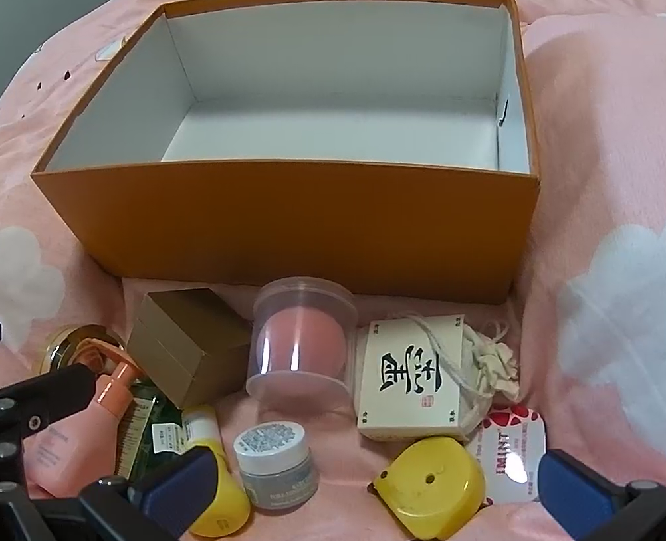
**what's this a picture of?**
it shows a bunch of small toiletries and trinkets laid out on a pink blanket in front of an empty box, with a robot gripper at the edge.

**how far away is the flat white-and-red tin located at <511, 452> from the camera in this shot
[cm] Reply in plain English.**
The depth of the flat white-and-red tin located at <511, 452> is 24.2 cm.

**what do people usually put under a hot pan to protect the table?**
a trivet or pot holder

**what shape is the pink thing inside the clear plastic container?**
it looks rounded, like a ball or an egg.

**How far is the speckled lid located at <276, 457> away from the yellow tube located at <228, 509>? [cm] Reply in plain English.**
Measured point to point, the speckled lid located at <276, 457> and the yellow tube located at <228, 509> are 4.1 cm apart.

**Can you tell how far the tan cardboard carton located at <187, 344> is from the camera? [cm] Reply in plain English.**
The tan cardboard carton located at <187, 344> is at a depth of 26.4 cm.

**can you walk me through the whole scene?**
an open, empty box with brown sides and a white inside sits on pink bedding with pale cloud-like patches. in front of it is a row of small items, including a pink pump bottle, a jar, a smaller box and a few yellow things. dark gripper parts poke in along the bottom edge.

